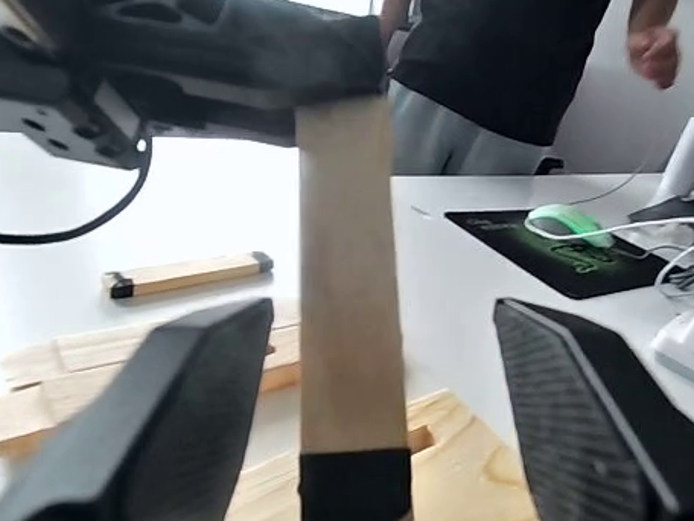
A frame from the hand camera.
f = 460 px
Checking: how far is the surface at (x=283, y=459) from the short black-tipped crossbar at (x=187, y=276) in centimetres?
Answer:
20.4 cm
Estimate how far from the lens the short black-tipped crossbar at (x=187, y=276) is. Answer in centimetres.
Answer:
37.6 cm
From where this photo was taken, how far away is the surface at (x=538, y=294) in centimetres?
Answer:
48.2 cm
